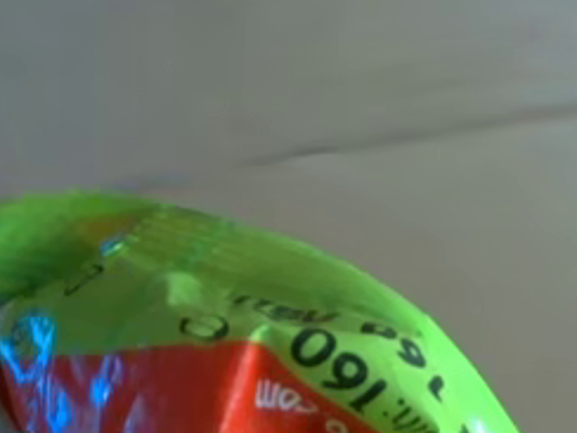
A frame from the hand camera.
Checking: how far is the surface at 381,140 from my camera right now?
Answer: 0.254 m.
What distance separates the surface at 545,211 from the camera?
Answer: The depth is 0.267 m.
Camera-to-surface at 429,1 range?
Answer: Close to 0.243 m.
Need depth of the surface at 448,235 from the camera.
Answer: Close to 0.265 m.
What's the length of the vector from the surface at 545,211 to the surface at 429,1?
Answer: Around 0.080 m.
